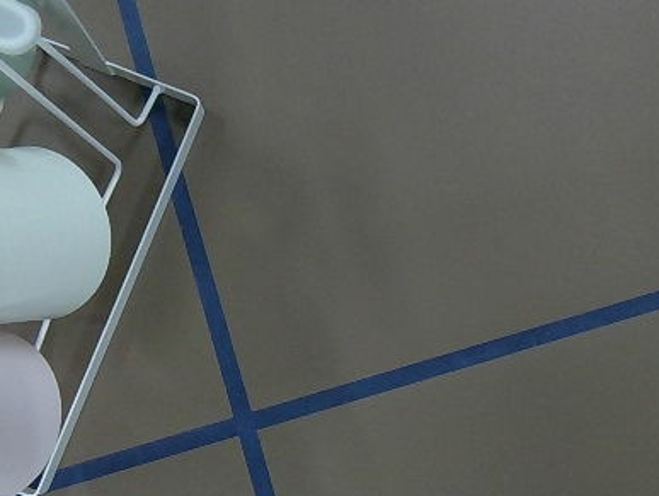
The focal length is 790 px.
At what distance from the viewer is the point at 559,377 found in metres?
0.418

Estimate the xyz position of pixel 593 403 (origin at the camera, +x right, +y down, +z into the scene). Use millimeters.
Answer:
(140, 82, 415)

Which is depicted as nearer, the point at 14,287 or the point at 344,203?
the point at 14,287

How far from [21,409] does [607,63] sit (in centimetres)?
35.1

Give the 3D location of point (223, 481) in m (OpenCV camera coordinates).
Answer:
(-0.056, 0.123, 0.411)

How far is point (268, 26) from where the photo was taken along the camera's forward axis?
456mm

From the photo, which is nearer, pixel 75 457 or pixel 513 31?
pixel 75 457

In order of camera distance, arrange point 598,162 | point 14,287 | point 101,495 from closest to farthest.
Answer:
point 14,287 → point 101,495 → point 598,162

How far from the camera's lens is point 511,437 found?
0.413 meters

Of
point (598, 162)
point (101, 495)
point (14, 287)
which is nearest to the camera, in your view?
point (14, 287)

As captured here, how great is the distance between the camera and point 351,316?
1.398 ft

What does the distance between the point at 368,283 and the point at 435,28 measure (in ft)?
0.489

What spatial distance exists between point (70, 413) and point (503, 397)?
22.9cm

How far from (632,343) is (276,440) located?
19.7cm

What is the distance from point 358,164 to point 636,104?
0.157 metres

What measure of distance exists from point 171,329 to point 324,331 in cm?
8.3

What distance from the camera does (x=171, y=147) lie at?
444 mm

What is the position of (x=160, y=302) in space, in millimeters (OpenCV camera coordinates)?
(-92, 30, 429)

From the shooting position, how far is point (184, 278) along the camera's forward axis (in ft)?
1.414

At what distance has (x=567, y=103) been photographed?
0.445 metres

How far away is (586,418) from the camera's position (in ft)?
1.358

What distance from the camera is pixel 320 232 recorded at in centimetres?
43.4
